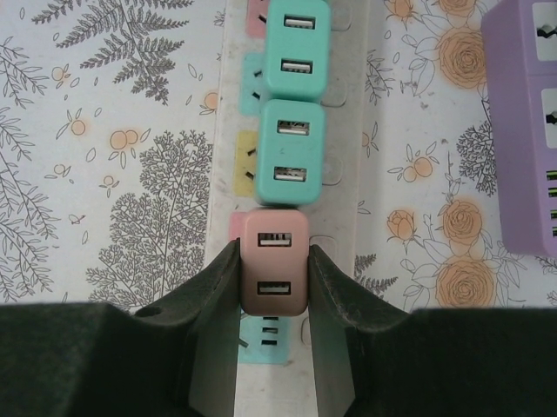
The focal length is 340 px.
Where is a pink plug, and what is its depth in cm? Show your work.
Location: (275, 273)
Opposite edges: (274, 209), (274, 315)
Span in pixels = 315 - 209 = 106 px
True span ~ 3.9 cm
Depth = focal length * true span / span in pixels = 340 * 3.9 / 106 = 12.5 cm
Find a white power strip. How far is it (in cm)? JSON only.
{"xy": [345, 155], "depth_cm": 18.0}
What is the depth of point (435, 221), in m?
0.214
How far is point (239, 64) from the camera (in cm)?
17.5
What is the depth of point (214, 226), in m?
0.172
